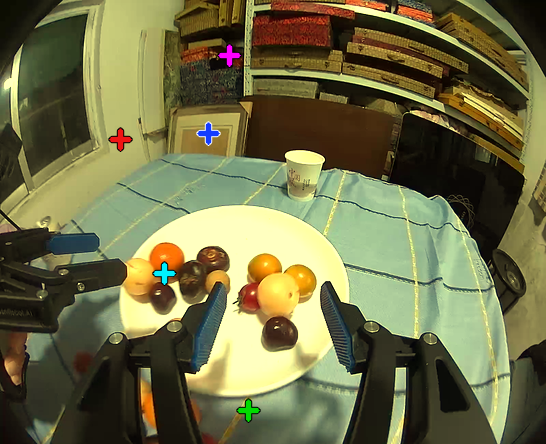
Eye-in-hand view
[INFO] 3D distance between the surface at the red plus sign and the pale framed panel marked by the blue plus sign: 62.1 cm
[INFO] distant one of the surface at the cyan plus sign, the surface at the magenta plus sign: the surface at the magenta plus sign
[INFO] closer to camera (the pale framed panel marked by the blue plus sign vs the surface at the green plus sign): the surface at the green plus sign
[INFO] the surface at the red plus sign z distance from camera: 101.2 cm
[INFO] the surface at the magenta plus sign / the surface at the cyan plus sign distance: 182.7 cm
